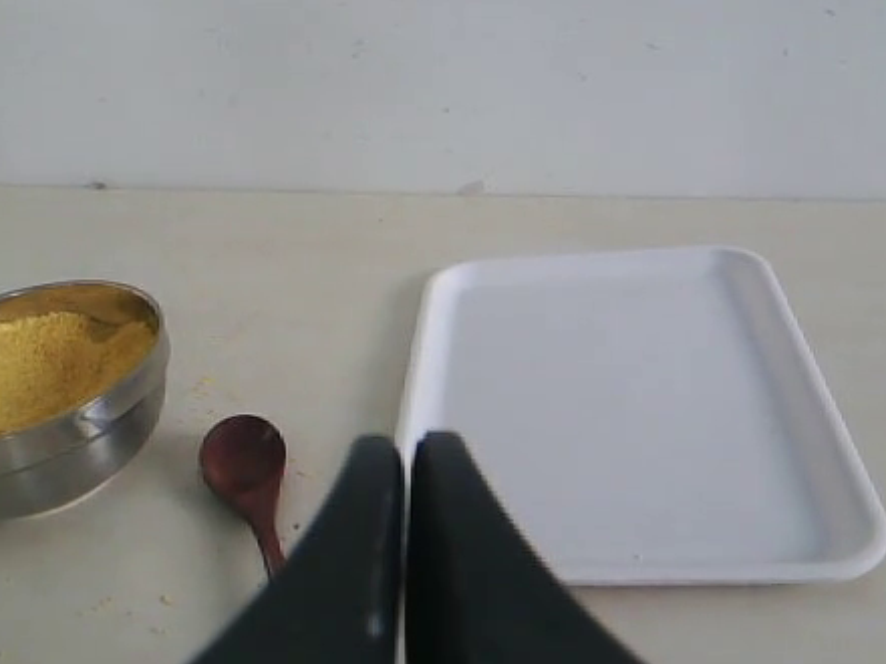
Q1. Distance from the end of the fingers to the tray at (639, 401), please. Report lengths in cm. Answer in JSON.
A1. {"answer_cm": 38.0}

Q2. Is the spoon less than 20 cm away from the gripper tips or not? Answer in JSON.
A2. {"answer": false}

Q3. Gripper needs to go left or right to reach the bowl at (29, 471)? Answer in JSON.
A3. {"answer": "left"}

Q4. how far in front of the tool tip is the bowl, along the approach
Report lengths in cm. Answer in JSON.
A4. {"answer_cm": 25.9}

